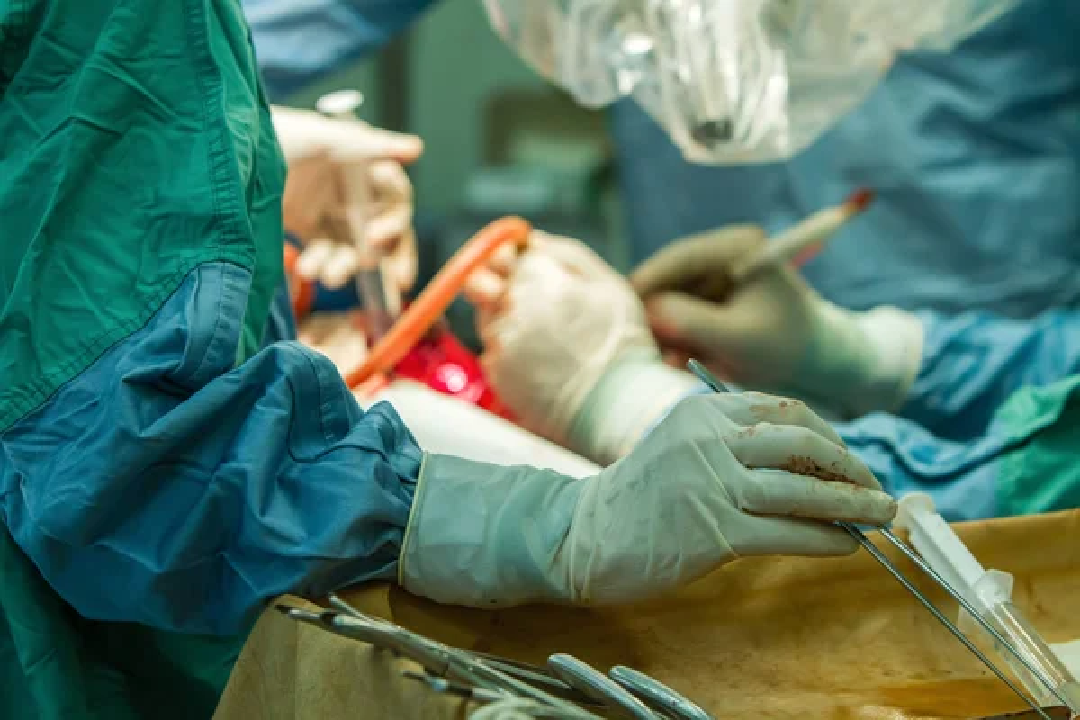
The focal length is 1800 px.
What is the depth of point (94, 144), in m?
0.83
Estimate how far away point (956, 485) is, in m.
1.03
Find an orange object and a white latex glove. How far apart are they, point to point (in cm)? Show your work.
Orange object: pixel (440, 296), depth: about 116.5 cm
White latex glove: pixel (641, 512), depth: about 78.9 cm
Difference across the image: about 15.3 cm
Depth difference = 116.5 - 78.9 = 37.6 cm
Total distance = sqrt(difference across the image^2 + depth difference^2) = sqrt(15.3^2 + 37.6^2) = 40.6 cm
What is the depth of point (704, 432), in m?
0.79
